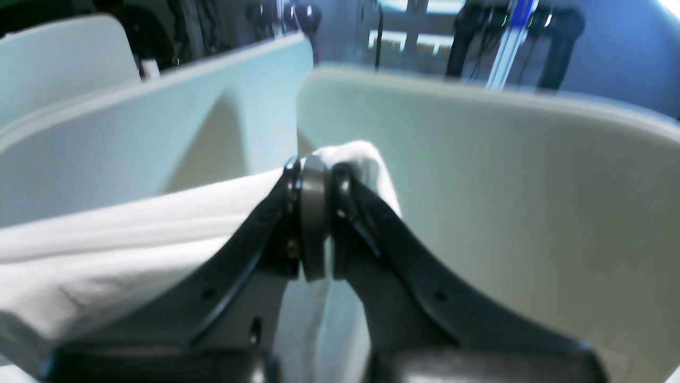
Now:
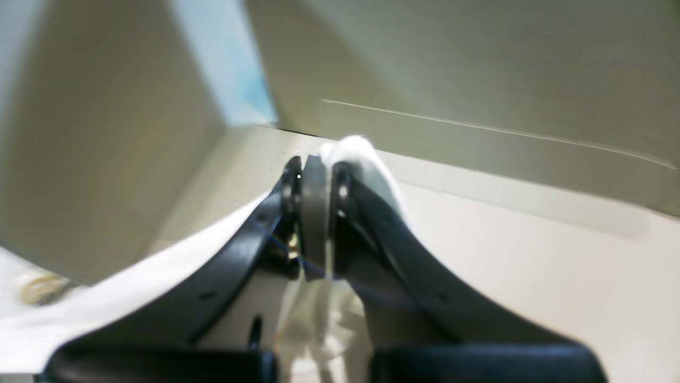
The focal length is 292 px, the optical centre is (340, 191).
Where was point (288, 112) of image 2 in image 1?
hidden
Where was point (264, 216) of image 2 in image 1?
on the gripper
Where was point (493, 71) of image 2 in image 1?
[476, 257]
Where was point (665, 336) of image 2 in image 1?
out of view
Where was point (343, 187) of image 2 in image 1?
on the gripper
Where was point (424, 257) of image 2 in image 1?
on the gripper
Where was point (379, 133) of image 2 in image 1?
hidden
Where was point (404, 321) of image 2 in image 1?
on the gripper
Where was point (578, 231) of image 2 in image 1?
out of view
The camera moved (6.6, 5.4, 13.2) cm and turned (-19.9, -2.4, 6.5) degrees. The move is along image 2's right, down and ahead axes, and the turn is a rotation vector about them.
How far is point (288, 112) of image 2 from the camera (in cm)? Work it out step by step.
Match in image 1: hidden, so can't triangulate
Depth ≈ 53.6 cm
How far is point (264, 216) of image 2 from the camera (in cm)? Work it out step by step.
Match in image 1: it moves with the camera, so can't triangulate
Depth ≈ 8.7 cm
